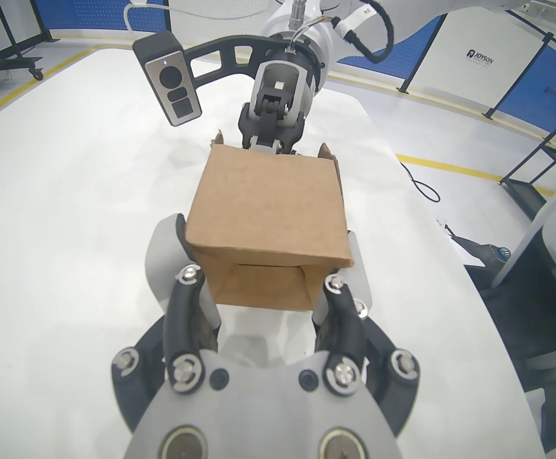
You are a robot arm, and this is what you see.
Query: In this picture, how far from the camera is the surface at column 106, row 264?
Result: 15.3 centimetres
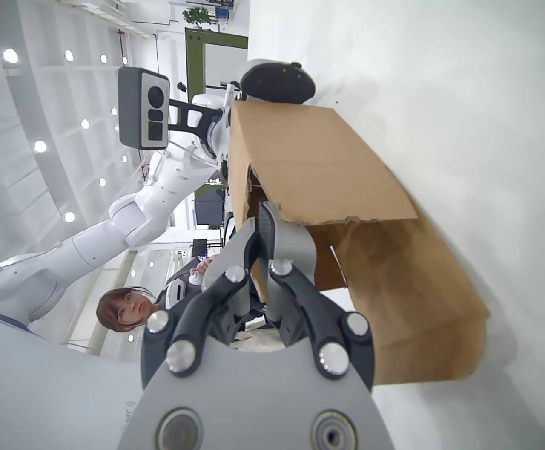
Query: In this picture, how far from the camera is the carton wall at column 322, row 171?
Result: 10.4 centimetres
